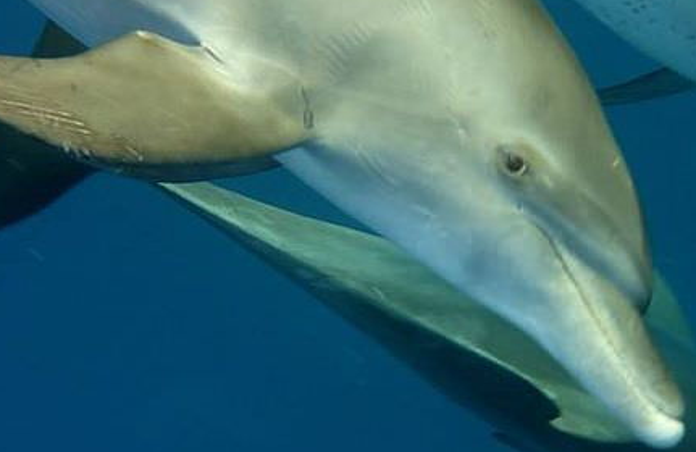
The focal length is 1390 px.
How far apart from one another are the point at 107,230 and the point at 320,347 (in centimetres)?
196

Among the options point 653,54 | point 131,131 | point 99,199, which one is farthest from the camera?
point 99,199

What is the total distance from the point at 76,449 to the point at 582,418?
19.8 feet

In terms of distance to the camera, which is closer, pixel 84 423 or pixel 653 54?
pixel 653 54

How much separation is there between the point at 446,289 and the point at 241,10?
2.94 meters

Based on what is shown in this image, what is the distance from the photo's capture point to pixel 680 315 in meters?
7.84

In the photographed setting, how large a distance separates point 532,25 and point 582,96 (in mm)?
211

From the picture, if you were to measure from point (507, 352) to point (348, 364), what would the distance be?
5.79 m

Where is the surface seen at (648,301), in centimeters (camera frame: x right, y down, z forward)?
(73, 18, 333)

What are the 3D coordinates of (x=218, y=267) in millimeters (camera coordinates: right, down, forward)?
(-1011, 322, 10984)

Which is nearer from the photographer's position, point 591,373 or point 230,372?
point 591,373

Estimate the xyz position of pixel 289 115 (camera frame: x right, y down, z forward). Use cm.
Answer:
(-13, -25, 315)

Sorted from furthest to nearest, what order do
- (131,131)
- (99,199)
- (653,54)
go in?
1. (99,199)
2. (653,54)
3. (131,131)

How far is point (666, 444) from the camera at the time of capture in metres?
3.23

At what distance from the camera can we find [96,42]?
3.52 meters

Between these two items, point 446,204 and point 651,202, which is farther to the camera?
point 651,202

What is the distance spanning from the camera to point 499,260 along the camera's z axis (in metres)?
3.27

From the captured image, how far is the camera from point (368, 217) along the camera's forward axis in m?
3.41

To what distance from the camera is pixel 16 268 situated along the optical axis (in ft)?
35.2

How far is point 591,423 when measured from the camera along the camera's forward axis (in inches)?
225

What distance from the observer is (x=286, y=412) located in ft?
37.3

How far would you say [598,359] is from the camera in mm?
3201

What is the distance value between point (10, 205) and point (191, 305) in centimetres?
673
